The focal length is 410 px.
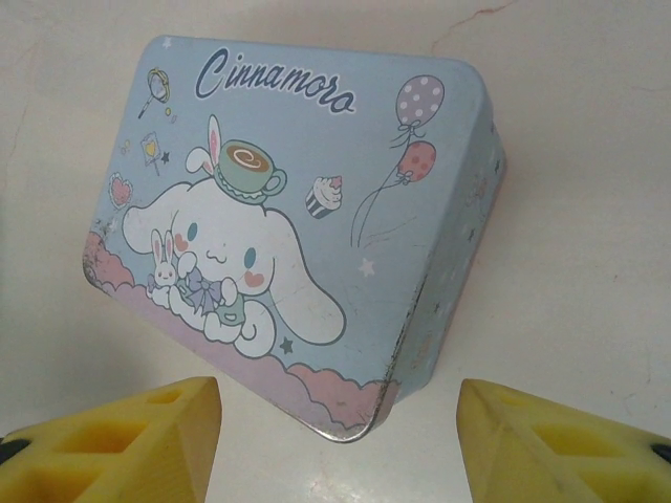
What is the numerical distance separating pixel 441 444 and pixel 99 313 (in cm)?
27.7

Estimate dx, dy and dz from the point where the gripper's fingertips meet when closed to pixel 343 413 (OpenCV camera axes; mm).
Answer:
(2, 19, 40)

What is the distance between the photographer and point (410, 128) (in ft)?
0.428

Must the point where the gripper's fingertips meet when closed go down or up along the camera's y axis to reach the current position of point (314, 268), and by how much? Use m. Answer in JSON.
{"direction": "up", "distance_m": 0.028}

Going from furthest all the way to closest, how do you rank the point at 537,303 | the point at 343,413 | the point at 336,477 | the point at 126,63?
the point at 126,63
the point at 336,477
the point at 537,303
the point at 343,413

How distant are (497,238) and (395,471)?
12.2 centimetres

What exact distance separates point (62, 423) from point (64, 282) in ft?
1.123

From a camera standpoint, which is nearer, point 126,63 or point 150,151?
point 150,151

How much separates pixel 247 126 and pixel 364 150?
0.177 feet

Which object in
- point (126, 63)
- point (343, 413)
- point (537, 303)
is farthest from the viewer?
point (126, 63)

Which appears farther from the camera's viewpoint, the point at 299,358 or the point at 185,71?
the point at 185,71

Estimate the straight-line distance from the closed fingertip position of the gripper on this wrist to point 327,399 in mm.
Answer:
46

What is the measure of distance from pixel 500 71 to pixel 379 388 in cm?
15.5

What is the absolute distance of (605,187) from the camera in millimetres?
167

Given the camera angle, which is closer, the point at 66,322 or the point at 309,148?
the point at 309,148

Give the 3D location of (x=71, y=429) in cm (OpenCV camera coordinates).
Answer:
(-4.3, 3.0, 6.8)

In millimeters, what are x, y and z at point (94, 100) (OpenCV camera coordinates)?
(-209, -132, 359)

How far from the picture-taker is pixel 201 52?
18.1 centimetres

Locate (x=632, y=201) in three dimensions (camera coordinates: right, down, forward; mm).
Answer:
(120, -19, 162)

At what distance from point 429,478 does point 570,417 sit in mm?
140

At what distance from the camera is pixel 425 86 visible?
0.129 m

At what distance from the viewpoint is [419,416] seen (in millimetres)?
195

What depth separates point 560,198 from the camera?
0.174 meters

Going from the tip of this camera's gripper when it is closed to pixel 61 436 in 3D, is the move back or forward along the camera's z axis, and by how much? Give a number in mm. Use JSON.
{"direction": "back", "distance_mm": 28}

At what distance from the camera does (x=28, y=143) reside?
0.412m

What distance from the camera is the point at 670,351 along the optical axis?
0.152 m

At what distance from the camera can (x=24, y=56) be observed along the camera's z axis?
433 mm
